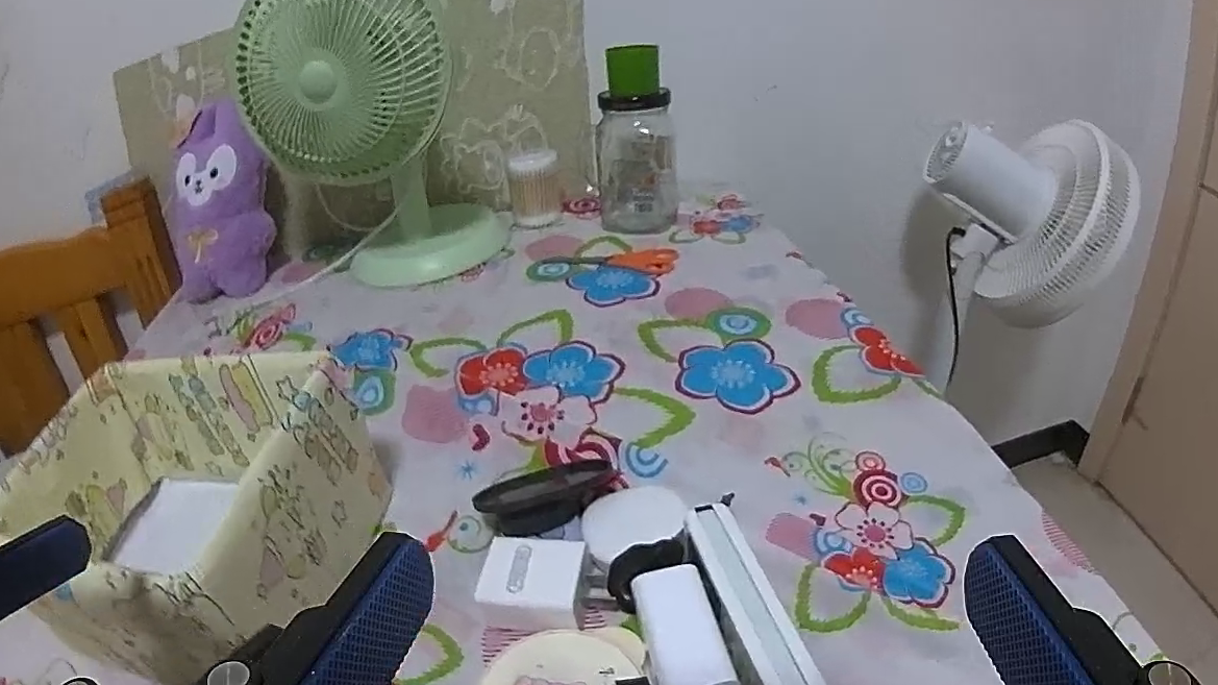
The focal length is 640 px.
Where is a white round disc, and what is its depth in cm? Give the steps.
Pixel: (636, 524)
Edges: (584, 542), (680, 498)
Size in pixels = sqrt((680 - 584)^2 + (542 - 498)^2) = 106 px
True size: about 5.2 cm
Distance = focal length * true size / size in pixels = 640 * 5.2 / 106 = 31.4 cm
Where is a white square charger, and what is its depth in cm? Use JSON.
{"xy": [531, 577], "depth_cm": 26.0}
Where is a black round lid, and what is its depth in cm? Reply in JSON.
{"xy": [542, 493], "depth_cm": 28.8}
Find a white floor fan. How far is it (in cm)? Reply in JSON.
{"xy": [1047, 222], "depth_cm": 68.1}
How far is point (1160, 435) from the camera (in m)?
1.065
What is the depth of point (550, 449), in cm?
35.6
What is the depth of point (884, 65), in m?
0.754
